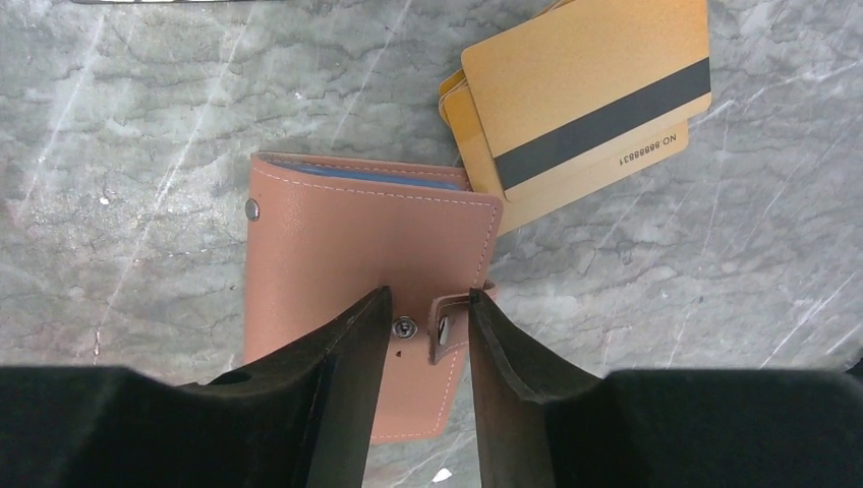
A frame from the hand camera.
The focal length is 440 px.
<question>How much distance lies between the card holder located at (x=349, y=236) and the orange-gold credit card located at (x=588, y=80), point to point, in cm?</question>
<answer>Approximately 9.3 cm.</answer>
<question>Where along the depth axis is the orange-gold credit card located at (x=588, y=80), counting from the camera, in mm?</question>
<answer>Approximately 145 mm.</answer>
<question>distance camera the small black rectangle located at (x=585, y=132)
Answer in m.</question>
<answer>Approximately 0.153 m.</answer>
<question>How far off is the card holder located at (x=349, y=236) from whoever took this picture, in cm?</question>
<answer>Approximately 13.4 cm.</answer>
